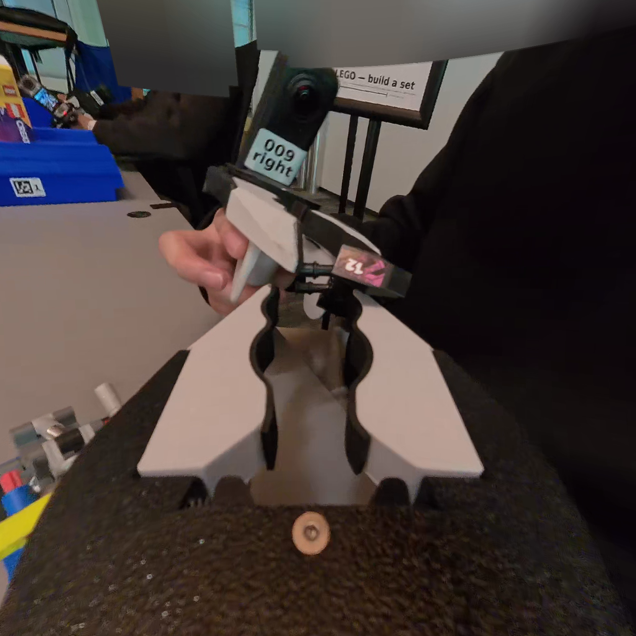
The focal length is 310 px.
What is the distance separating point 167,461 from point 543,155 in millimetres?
252

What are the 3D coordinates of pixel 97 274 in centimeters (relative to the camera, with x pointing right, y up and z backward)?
(-24.3, 4.7, -33.6)

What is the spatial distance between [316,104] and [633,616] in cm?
32.3

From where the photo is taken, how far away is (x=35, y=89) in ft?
2.262

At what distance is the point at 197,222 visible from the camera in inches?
39.62

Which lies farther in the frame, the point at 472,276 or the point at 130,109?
the point at 130,109

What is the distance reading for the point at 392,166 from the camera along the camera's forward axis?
2827 millimetres

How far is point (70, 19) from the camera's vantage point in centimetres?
490.9

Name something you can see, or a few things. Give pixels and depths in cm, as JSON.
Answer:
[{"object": "grey table", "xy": [45, 291], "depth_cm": 29.9}]

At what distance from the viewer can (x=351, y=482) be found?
18.1 cm

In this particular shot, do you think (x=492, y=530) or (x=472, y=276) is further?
(x=472, y=276)

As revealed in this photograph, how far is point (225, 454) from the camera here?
0.212 ft

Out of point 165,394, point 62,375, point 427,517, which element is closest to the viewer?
point 427,517

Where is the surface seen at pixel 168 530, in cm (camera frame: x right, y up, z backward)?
(-2.4, -3.5, -4.9)

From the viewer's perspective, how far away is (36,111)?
2.247ft

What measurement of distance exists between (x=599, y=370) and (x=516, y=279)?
66 millimetres

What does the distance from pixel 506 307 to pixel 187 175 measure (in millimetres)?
985

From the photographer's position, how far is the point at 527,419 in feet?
0.534
